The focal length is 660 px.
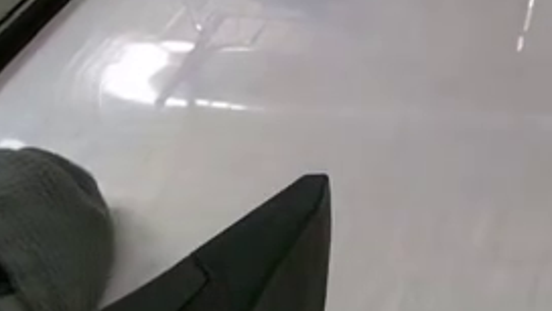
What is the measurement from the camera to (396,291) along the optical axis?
261mm

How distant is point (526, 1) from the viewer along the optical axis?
1.139ft

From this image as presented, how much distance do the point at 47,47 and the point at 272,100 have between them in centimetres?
20.7

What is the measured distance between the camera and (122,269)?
0.323 meters

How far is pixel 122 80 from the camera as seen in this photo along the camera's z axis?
43.1cm

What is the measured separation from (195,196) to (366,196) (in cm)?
8.8

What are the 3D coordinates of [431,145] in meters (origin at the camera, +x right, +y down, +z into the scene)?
(0.073, -0.005, 0.303)

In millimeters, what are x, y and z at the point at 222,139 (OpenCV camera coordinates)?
(-27, -9, 359)

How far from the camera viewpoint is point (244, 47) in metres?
0.410

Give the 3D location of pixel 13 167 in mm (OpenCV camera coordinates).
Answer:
(-109, 4, 306)

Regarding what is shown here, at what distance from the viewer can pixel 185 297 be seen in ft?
0.226

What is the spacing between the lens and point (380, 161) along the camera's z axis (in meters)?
0.309

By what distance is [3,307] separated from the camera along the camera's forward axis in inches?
10.32

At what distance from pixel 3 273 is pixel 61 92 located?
193 mm

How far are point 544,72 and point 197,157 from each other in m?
0.183

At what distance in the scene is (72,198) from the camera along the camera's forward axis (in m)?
0.316
